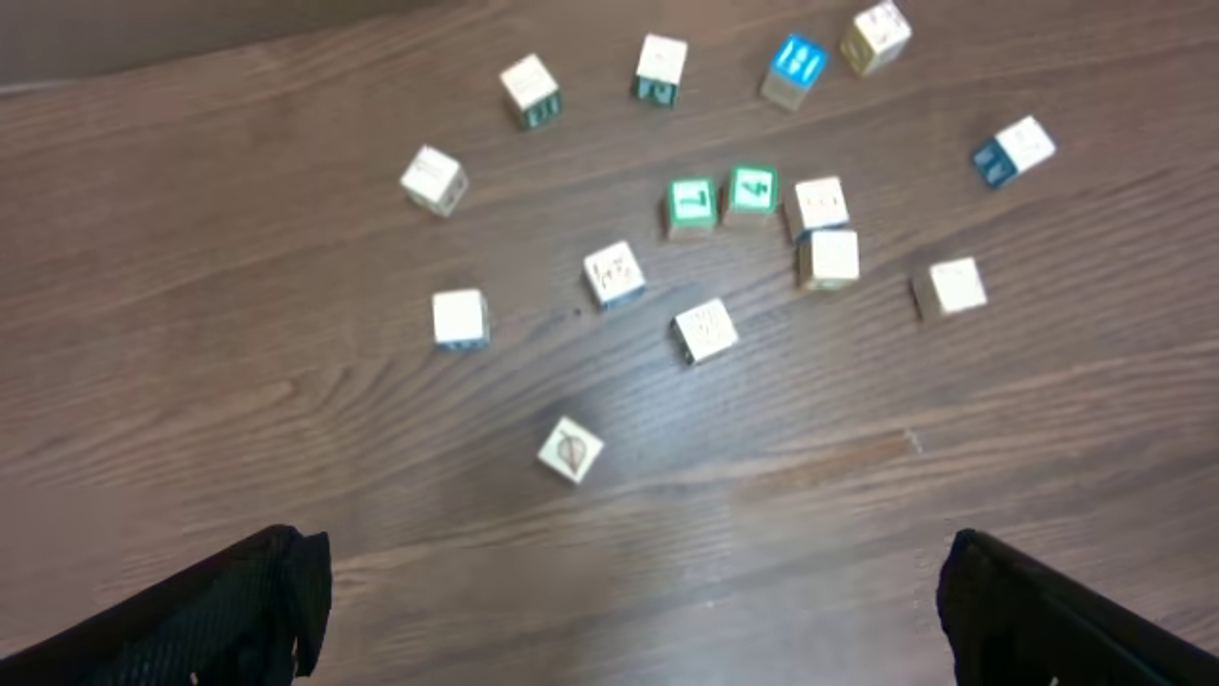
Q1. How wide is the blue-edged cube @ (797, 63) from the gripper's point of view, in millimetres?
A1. 31 mm

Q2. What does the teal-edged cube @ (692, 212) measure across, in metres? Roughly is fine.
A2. 0.03 m

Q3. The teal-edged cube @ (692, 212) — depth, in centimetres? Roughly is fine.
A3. 40 cm

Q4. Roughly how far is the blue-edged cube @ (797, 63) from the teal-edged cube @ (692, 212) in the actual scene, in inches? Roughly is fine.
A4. 5 in

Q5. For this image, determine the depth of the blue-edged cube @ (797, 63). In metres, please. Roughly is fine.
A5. 0.42 m

